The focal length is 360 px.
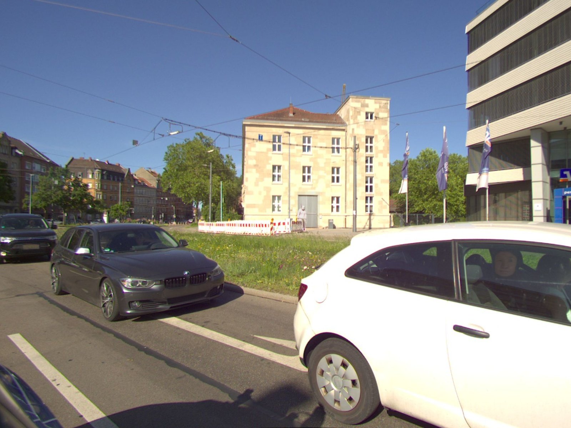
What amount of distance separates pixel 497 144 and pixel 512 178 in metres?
3.41

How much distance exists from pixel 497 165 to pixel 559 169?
4.89 meters

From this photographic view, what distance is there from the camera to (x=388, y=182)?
4222cm

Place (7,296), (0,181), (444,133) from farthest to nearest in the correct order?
(0,181)
(444,133)
(7,296)

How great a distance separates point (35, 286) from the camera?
8.37m

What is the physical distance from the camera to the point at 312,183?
4259 centimetres

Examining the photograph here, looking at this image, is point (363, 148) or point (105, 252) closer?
point (105, 252)

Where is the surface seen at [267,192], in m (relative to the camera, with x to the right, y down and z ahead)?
(-2.12, -2.47, 41.90)

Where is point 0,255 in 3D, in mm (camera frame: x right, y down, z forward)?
(-9354, 1331, 12192)

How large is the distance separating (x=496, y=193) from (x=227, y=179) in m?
48.7

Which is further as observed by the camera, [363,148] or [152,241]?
[363,148]

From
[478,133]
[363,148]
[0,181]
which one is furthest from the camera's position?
[0,181]

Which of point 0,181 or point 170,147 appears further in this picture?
point 170,147

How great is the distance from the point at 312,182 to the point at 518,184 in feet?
69.4

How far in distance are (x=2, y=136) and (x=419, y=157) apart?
3518 inches

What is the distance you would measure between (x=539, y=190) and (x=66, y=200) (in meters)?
78.0

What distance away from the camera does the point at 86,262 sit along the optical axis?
591cm

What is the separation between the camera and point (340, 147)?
142ft

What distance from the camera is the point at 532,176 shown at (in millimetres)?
27445

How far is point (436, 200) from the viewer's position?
6699 cm

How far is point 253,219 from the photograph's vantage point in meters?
41.6

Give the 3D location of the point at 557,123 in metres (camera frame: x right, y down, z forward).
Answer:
(20.49, -6.60, 25.80)

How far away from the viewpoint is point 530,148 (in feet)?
96.9
